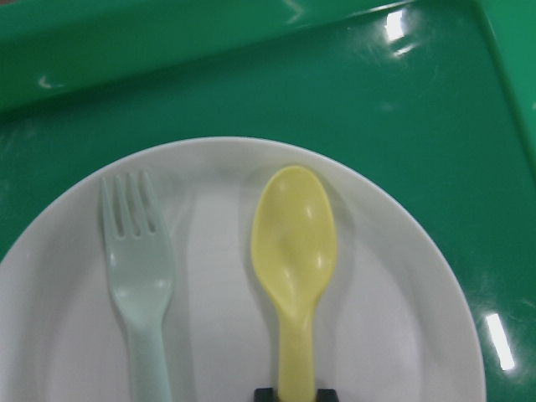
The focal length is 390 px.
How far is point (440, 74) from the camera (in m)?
0.173
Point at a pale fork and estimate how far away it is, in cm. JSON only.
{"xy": [140, 261], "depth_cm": 15.0}
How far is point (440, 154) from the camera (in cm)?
17.0
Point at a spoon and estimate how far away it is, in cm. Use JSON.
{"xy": [293, 236], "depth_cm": 15.1}
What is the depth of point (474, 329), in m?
0.142
